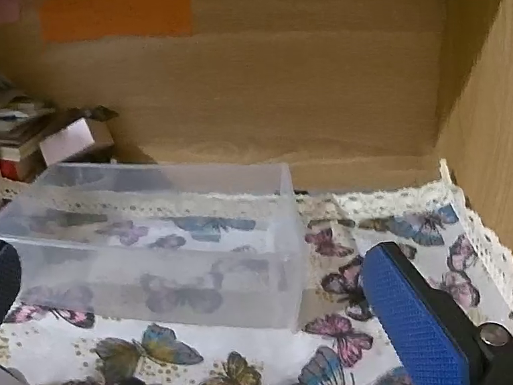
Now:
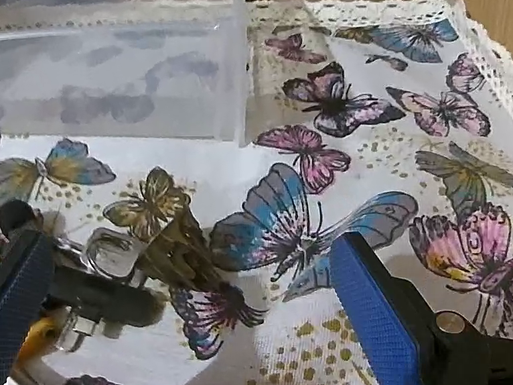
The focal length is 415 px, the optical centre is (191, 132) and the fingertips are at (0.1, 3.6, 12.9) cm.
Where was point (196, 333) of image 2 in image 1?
out of view
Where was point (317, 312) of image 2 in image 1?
out of view
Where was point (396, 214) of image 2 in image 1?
[406, 380]
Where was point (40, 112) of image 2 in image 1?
[127, 298]
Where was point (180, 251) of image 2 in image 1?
out of view
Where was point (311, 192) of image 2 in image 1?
[346, 366]
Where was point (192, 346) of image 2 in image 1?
out of view
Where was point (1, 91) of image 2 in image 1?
[84, 271]
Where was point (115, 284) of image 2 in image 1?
out of view
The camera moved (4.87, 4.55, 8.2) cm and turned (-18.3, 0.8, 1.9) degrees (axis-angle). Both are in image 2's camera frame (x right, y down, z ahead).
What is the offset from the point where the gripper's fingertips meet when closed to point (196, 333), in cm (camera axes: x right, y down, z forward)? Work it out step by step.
In image 1: out of view, so can't triangulate
Estimated depth: about 14.4 cm
Right of the camera: about 0.2 cm
Down from the camera: about 7.6 cm
Offset = (right, down, depth) - fingertips = (0.2, 7.6, 14.4) - (0.1, 3.6, 12.9) = (0.1, 4.0, 1.5) cm
Between the fingers? no
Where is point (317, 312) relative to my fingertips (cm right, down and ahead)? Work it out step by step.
In image 1: out of view, so can't triangulate
Estimated depth: about 12.6 cm
Right of the camera: about 4.3 cm
Down from the camera: about 6.0 cm
Offset = (right, down, depth) - fingertips = (4.3, 6.0, 12.6) - (0.1, 3.6, 12.9) = (4.2, 2.4, -0.3) cm
Between the fingers? no
